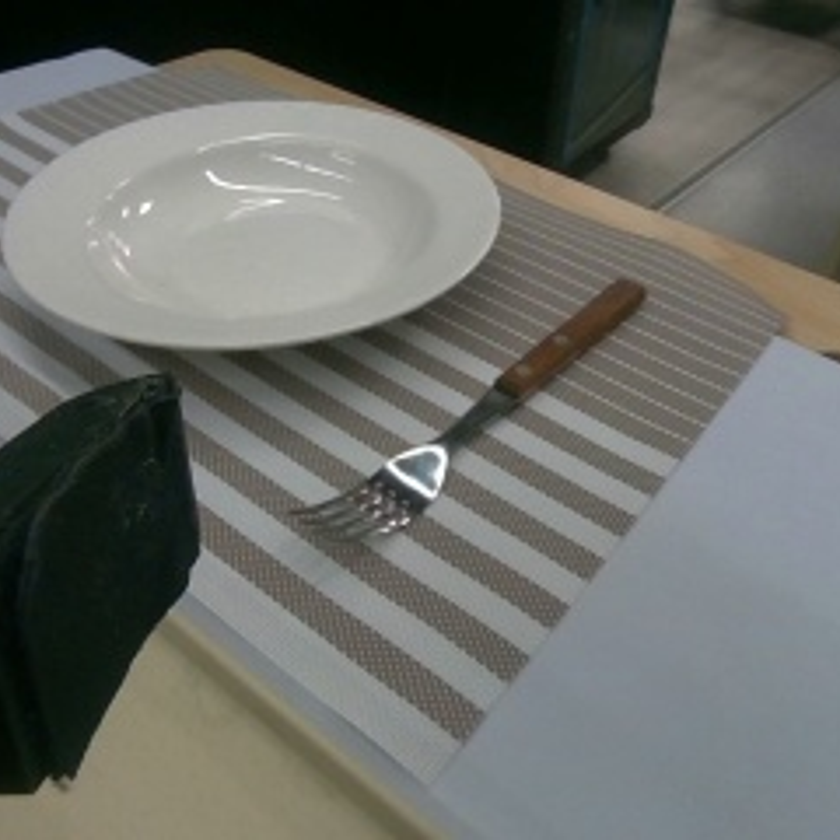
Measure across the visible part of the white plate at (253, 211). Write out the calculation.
Physical size ≈ 20.8 cm
Edges: (5, 225), (498, 225)
Apparent size = 498 - 5 = 493 px
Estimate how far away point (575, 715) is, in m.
0.219
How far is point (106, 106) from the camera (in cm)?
47.8
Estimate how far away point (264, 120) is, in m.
0.405
